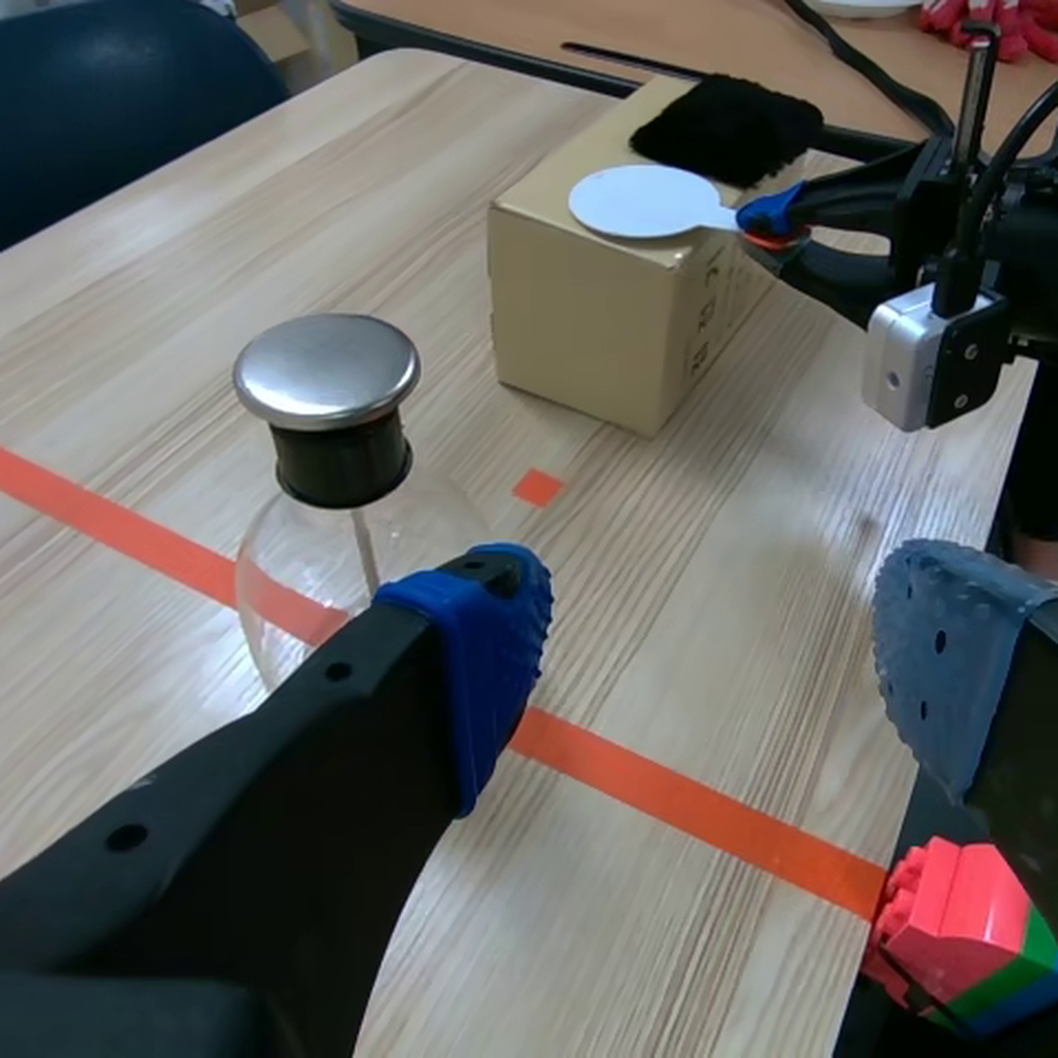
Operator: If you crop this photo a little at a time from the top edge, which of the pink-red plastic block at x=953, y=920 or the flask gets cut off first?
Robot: the flask
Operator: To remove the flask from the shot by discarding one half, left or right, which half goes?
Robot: left
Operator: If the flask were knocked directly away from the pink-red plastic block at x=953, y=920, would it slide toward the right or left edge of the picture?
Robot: left
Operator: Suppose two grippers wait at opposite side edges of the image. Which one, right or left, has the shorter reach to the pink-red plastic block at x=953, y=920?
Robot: right
